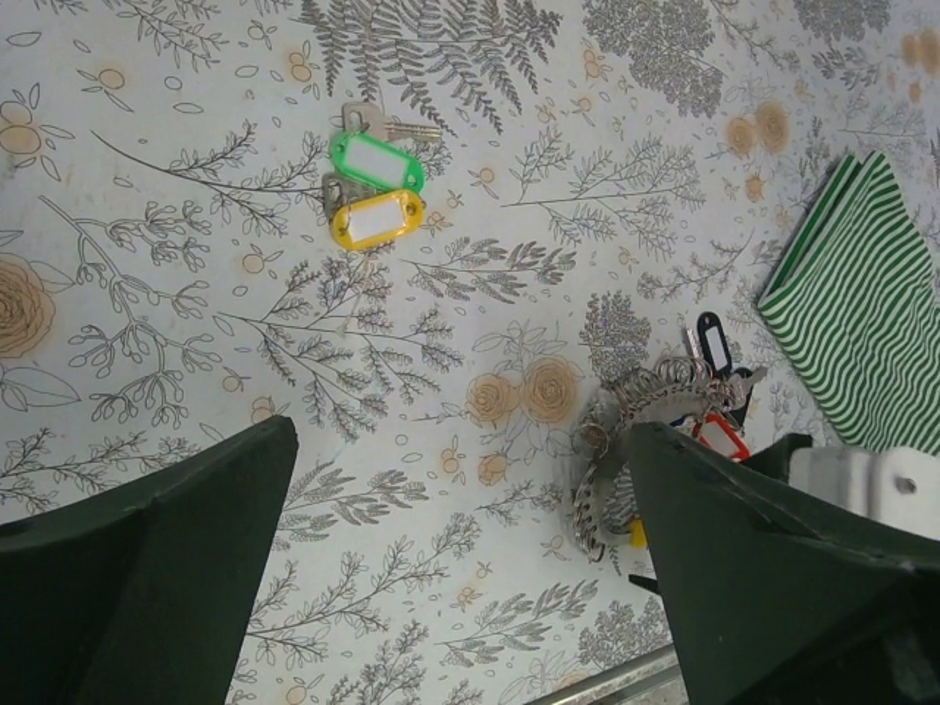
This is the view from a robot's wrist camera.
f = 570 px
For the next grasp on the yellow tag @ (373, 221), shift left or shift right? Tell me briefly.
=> I'm going with left.
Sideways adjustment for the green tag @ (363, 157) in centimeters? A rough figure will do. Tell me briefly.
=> Just about 5 cm to the left.
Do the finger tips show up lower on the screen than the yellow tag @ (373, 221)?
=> Yes.
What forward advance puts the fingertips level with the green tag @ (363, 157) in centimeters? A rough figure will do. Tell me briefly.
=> I'd say 17 cm.
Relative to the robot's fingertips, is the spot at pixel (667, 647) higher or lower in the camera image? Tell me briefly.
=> The spot at pixel (667, 647) is lower in the camera image.
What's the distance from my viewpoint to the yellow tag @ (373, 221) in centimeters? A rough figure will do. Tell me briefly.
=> 28 cm or so.
